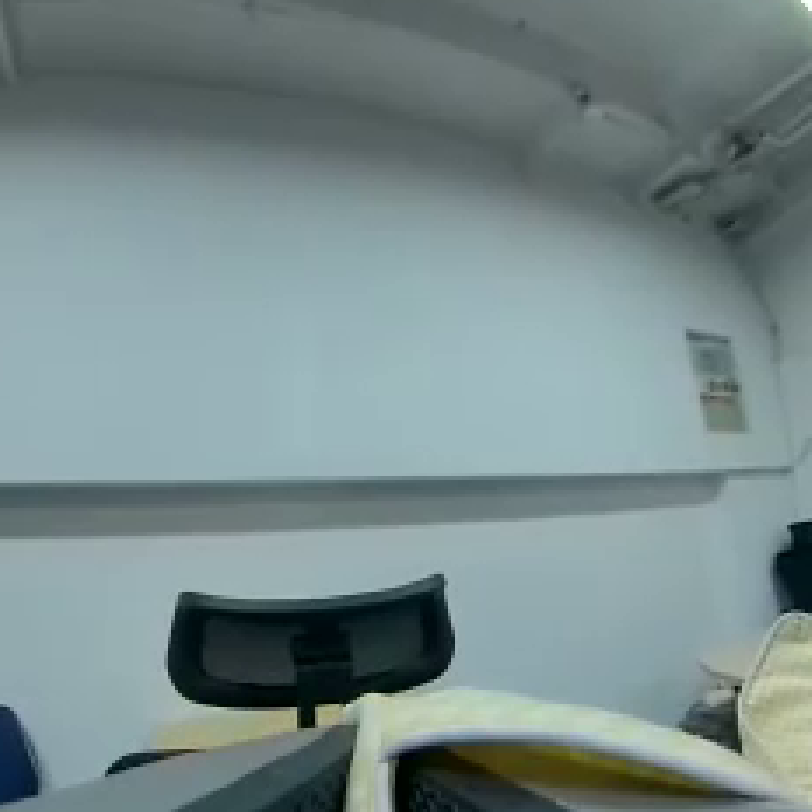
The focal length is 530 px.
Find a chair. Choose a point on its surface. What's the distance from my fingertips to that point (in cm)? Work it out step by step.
Where the fingertips would meet: pixel (407, 700), depth: about 11.0 cm
Chair: pixel (302, 649), depth: about 54.3 cm
Forward = object depth - fingertip depth = 54.3 - 11.0 = 43.3 cm
Right of the fingertips: about -8.1 cm
Down from the fingertips: about 15.1 cm
Straight-line distance = sqrt(forward^2 + right^2 + down^2) = sqrt(43.3^2 + (-8.1)^2 + 15.1^2) = 46.6 cm
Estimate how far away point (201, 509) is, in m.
1.693
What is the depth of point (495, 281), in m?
2.116
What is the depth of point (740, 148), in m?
1.948
